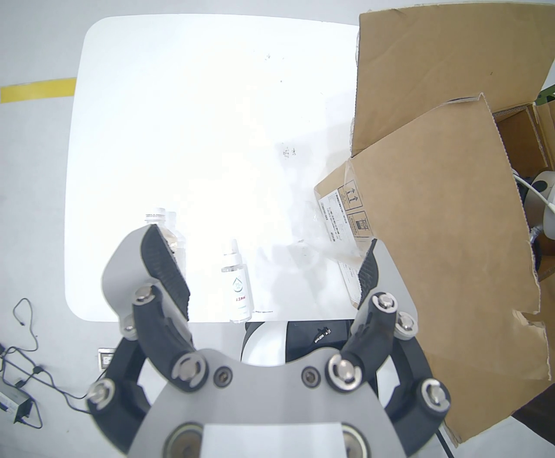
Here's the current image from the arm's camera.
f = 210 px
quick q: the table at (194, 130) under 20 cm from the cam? no
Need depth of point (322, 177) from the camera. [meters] 0.393
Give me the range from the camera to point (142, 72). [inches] 14.7
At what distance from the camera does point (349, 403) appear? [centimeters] 5.2
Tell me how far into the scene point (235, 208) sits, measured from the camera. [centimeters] 38.1
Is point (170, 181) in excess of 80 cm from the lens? no
